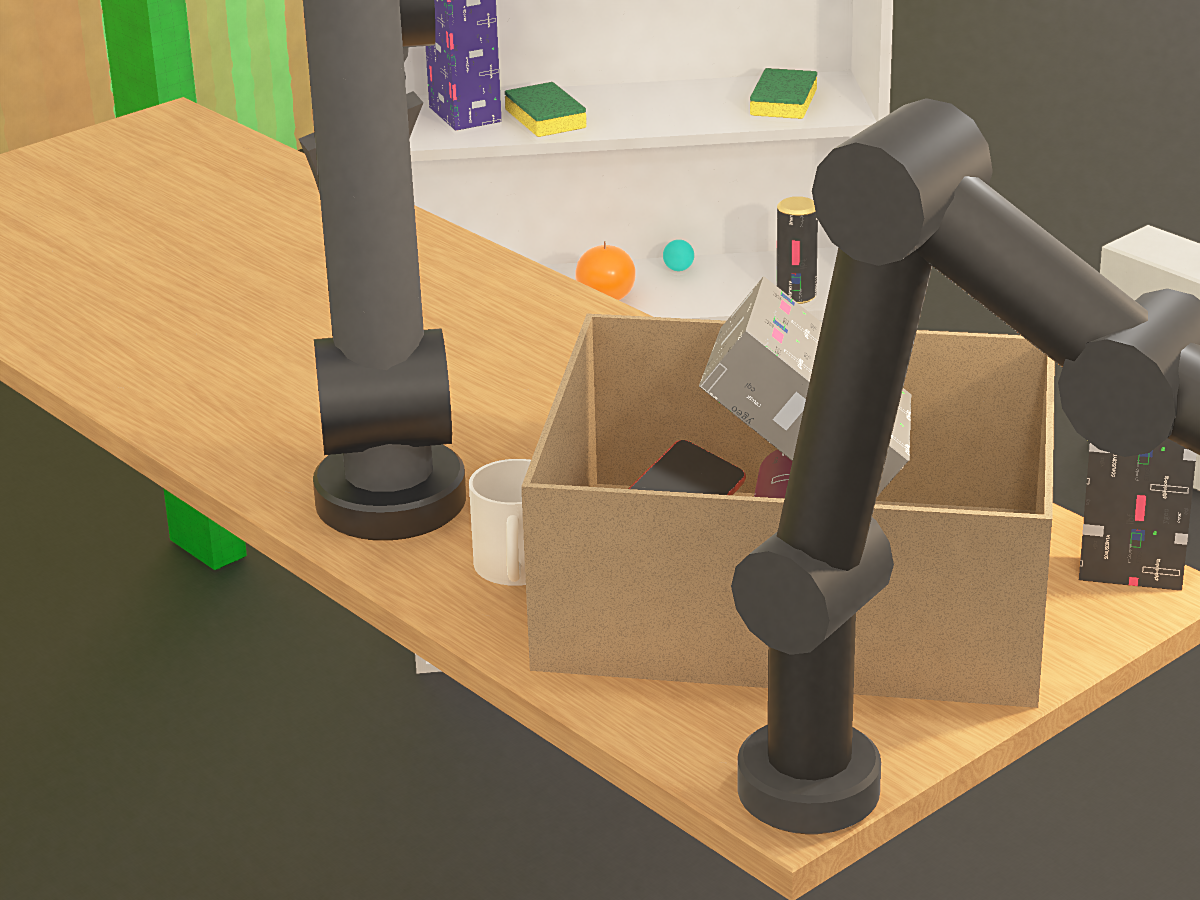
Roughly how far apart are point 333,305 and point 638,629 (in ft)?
1.324

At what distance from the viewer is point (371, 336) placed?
6.939 feet

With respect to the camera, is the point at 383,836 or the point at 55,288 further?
the point at 383,836

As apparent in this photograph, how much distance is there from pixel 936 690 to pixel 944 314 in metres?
2.539

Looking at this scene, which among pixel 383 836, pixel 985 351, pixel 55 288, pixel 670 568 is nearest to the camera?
pixel 670 568

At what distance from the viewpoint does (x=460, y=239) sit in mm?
2719

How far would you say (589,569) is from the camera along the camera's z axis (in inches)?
76.31

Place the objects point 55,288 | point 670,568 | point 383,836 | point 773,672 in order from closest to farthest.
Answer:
point 773,672 < point 670,568 < point 55,288 < point 383,836

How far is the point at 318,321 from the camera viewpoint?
8.374ft

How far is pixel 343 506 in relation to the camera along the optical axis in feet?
7.102

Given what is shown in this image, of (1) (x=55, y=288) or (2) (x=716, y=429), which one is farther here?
(1) (x=55, y=288)

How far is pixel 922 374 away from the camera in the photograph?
2.138 m

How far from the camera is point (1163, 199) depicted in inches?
190.14

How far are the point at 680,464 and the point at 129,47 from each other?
1.530 metres

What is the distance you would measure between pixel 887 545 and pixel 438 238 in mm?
1081

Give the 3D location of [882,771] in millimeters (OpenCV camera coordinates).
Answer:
(211, 240, 1867)

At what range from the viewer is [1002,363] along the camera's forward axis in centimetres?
212.1

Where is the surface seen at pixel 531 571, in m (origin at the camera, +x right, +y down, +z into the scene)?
(-0.053, 0.095, 1.948)

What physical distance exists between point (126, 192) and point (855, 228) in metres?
1.487

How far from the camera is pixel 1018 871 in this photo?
3.078 m

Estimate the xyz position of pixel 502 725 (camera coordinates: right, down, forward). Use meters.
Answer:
(-0.131, 0.371, 3.372)

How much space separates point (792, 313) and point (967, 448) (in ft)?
0.764
